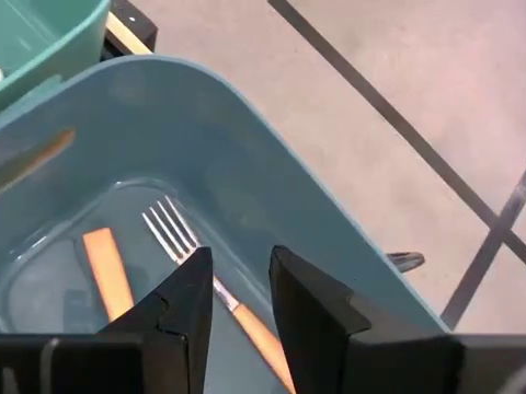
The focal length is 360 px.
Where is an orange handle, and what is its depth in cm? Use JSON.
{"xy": [100, 244], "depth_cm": 23.3}
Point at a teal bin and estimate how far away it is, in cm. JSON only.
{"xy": [146, 132], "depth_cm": 20.0}
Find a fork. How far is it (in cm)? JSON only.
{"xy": [269, 345], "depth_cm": 24.6}
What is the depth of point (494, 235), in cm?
143.5
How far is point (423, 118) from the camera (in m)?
1.470
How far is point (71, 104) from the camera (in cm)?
15.1
